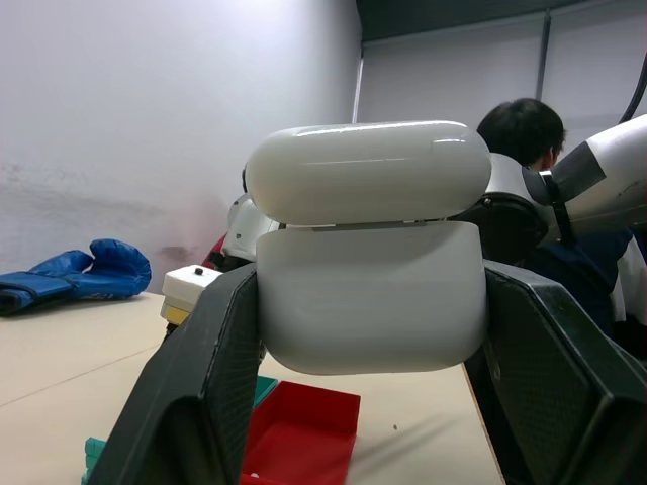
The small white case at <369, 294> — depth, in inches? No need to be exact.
3 inches

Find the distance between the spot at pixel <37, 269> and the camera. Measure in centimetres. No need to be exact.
75 centimetres

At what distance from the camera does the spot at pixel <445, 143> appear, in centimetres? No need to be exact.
8 centimetres

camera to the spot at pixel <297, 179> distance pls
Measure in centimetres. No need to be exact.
8 centimetres

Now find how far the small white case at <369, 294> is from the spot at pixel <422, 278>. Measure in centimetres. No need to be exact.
1 centimetre

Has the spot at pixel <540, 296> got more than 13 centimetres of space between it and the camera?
No

